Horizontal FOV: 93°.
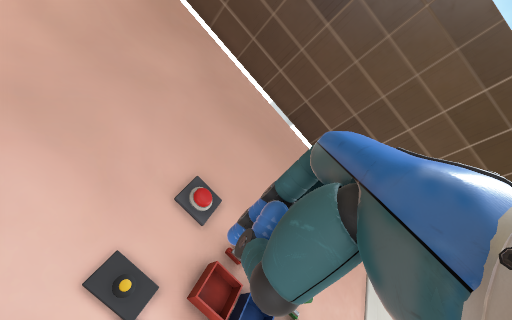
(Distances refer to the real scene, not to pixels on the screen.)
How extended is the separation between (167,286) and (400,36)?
2.683 feet

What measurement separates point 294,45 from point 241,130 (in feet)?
1.104

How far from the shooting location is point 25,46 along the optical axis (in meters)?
0.436

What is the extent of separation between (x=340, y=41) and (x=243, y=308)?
2.436 feet

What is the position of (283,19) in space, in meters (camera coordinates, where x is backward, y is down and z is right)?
(-0.766, -0.439, 0.086)

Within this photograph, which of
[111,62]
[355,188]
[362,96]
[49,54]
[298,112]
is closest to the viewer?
[355,188]

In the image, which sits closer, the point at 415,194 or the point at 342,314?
the point at 415,194

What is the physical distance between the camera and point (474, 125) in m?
0.714

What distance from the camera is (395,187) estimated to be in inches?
2.65

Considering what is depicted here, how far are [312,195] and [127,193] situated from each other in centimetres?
42.6

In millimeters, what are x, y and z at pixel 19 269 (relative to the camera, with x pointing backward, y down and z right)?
(-307, 137, -296)

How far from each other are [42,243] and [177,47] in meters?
0.581

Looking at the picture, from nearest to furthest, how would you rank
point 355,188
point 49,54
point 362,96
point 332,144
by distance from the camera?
point 355,188
point 332,144
point 49,54
point 362,96

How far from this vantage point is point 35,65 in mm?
432

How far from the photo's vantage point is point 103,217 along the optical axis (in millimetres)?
392

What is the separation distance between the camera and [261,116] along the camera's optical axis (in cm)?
82.6

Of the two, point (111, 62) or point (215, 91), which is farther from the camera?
point (215, 91)

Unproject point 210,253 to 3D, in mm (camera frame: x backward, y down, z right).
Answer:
(-481, 184, -89)

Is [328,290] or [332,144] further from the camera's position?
[328,290]

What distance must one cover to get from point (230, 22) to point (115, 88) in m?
0.496

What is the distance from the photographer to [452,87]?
688 millimetres

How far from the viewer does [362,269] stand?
79.3 cm

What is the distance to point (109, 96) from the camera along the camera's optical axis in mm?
497
